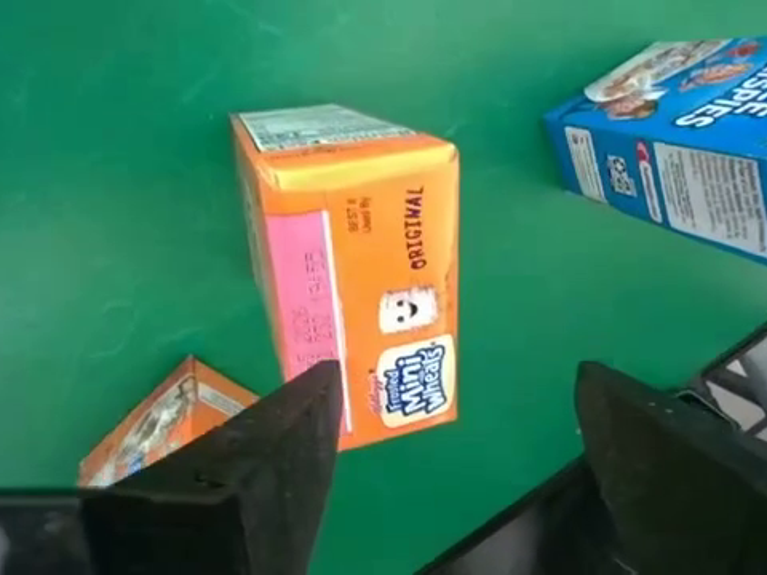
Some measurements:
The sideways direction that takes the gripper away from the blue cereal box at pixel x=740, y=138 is left.
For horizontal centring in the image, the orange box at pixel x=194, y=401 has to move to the right.
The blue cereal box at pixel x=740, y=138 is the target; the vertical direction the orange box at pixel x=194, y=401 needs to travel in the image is up.
